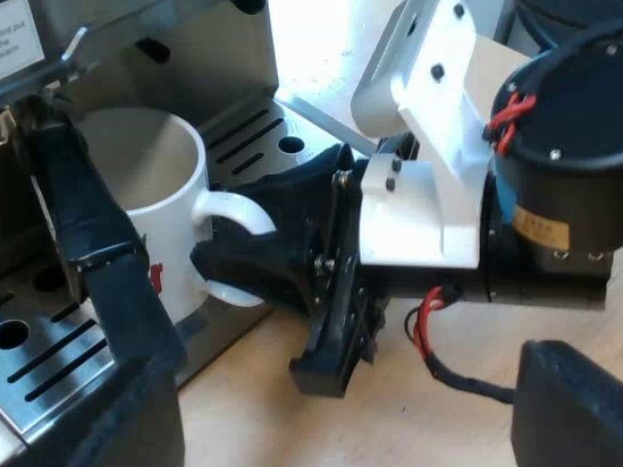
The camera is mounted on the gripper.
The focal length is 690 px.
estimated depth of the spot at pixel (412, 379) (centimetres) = 43.1
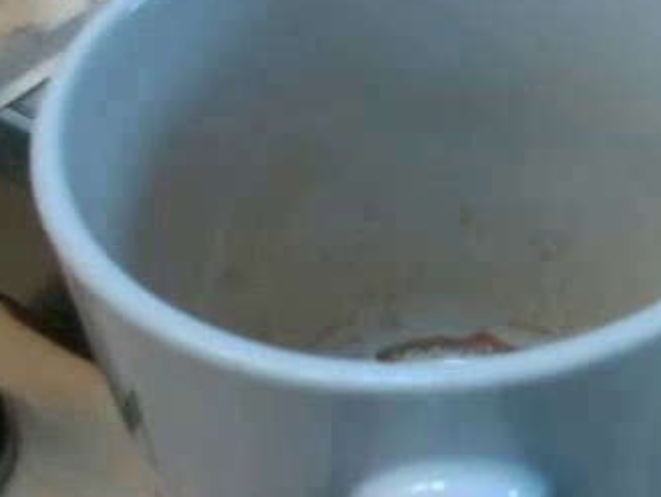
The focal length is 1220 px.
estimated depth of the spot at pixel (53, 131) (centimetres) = 13.1
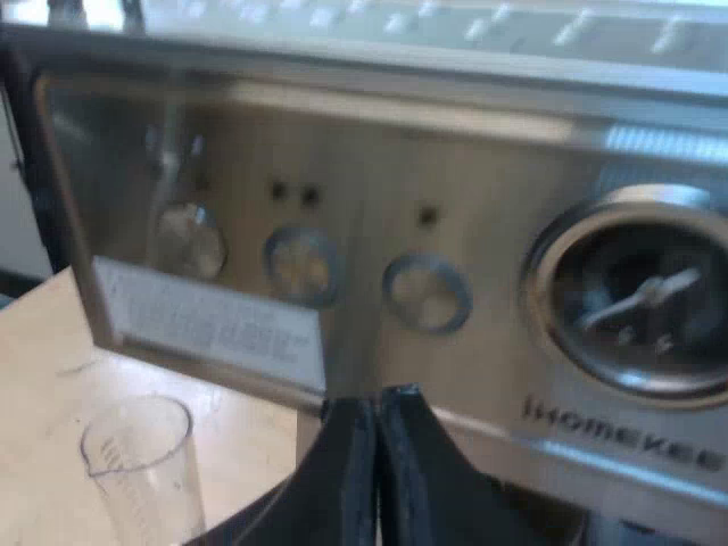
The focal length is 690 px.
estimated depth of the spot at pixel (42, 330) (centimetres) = 61.0
